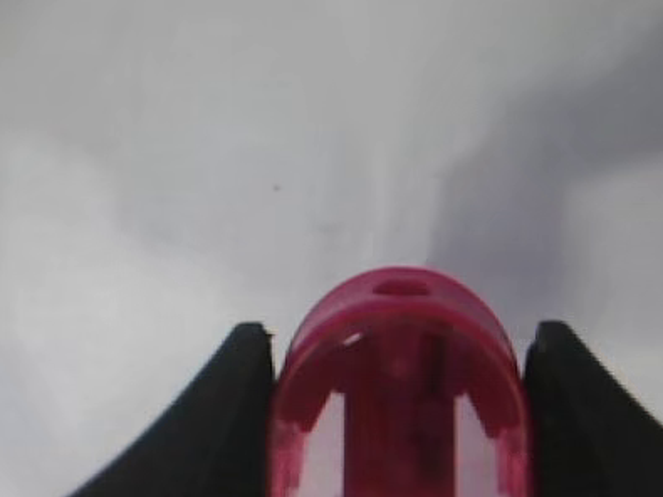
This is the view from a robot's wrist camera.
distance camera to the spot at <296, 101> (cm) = 15.6
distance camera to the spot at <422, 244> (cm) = 15.7
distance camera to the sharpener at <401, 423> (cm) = 10.7
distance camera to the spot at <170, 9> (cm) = 15.6
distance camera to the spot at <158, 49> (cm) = 15.8
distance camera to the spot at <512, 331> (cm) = 15.8
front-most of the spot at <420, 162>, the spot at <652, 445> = spot at <652, 445>
